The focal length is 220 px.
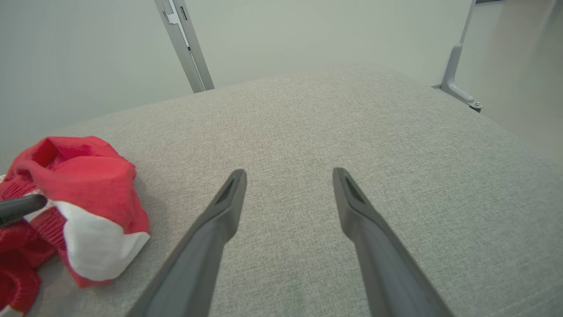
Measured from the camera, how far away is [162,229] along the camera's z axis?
0.195 metres

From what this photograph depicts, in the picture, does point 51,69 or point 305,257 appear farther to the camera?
point 51,69

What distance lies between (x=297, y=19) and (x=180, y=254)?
79.0cm

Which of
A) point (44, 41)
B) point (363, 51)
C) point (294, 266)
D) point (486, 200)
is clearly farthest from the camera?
point (363, 51)

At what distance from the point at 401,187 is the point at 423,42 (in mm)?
895

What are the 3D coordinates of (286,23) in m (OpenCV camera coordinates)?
(0.022, -0.431, 0.692)

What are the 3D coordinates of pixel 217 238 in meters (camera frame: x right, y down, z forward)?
(-0.022, 0.028, 0.075)

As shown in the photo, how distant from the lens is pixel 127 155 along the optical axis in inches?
11.11

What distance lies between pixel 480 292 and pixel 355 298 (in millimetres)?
87

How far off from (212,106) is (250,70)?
1.480ft

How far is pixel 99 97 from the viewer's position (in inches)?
27.29

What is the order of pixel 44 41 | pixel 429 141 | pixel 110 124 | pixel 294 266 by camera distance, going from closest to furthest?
pixel 294 266 < pixel 429 141 < pixel 110 124 < pixel 44 41

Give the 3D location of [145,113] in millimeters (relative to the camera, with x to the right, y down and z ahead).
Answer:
(-240, -78, 384)

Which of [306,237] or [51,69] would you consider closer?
[306,237]

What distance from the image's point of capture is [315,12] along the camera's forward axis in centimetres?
68.7

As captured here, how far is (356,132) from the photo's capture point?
26.2cm

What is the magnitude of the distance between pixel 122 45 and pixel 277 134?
654 millimetres

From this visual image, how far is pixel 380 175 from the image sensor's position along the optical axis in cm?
21.3

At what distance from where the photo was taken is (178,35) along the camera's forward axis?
2.121ft

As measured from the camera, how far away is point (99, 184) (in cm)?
14.9

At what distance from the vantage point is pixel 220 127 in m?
0.304

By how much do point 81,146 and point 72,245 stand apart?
120 millimetres

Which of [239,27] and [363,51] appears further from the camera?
[363,51]
